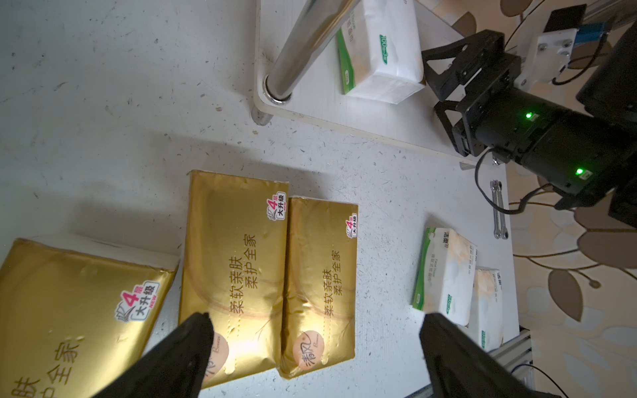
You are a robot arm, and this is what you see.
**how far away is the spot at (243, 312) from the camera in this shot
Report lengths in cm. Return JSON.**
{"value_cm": 17.6}

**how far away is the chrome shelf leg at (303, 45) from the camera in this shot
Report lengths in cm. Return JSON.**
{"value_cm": 15.8}

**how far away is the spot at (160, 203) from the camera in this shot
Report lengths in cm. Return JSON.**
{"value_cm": 21.8}

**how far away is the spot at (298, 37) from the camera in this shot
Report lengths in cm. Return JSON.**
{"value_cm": 15.7}

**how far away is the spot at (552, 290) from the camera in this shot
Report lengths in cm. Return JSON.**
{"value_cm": 56.9}

